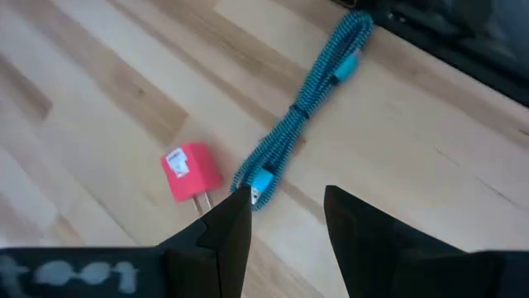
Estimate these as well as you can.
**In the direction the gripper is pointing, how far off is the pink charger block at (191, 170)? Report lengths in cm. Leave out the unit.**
9.0

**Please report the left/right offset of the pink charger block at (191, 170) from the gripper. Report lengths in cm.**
6.7 left

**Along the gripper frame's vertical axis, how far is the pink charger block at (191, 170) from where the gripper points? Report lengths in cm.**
2.8 down

